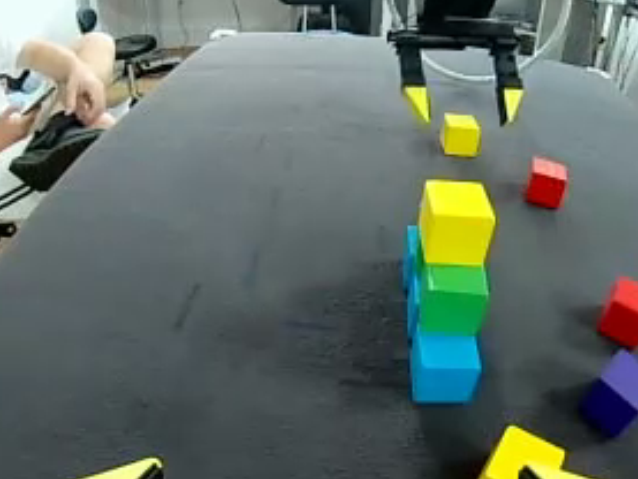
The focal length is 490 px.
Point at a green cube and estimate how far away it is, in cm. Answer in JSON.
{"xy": [450, 291], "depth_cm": 22.3}
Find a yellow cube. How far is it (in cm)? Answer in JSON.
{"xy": [457, 217], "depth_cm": 21.7}
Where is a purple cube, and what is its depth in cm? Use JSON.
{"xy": [616, 401], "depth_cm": 22.0}
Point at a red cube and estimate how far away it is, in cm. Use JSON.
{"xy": [629, 314], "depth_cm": 26.4}
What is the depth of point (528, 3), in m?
2.299
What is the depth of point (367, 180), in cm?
40.0
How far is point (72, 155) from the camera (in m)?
0.801
